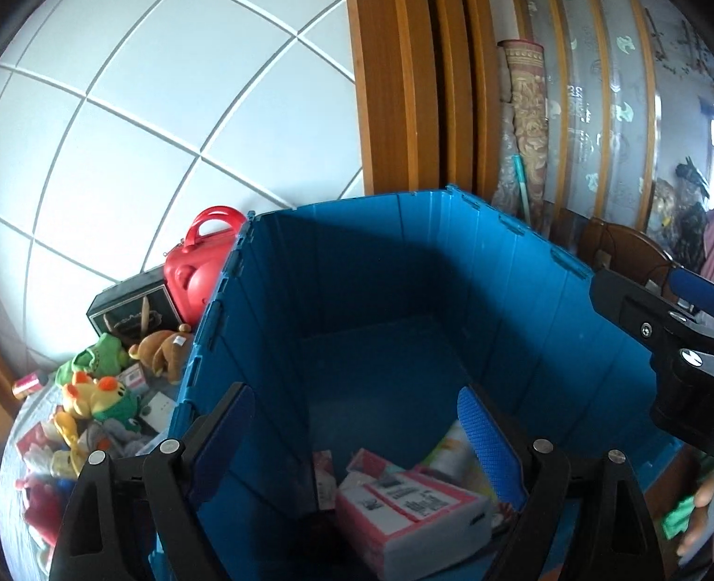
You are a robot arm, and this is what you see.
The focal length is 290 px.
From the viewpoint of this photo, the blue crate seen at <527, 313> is 34.2 centimeters away.
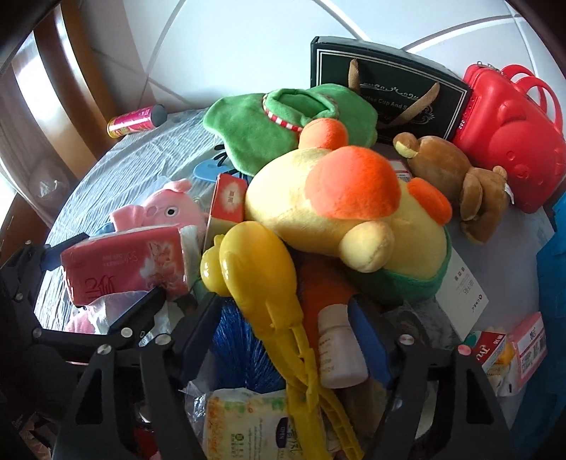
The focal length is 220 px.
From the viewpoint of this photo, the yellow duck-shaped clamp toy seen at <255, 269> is 9.9 centimeters away.
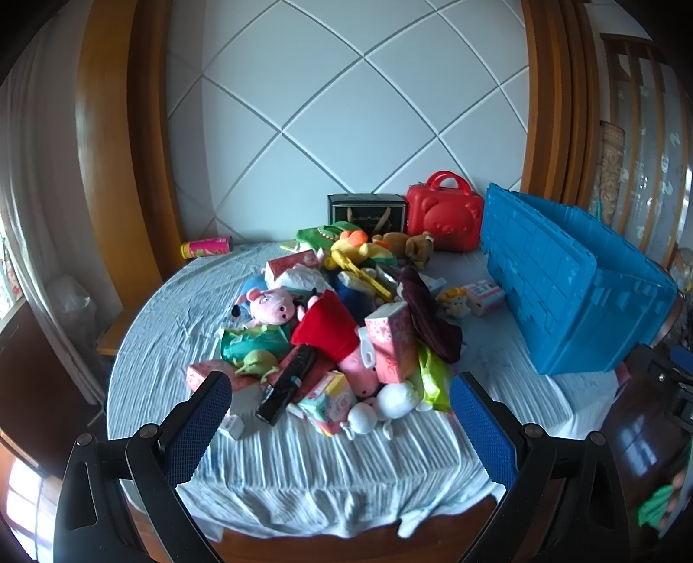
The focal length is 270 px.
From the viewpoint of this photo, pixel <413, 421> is 40.5 centimeters away.
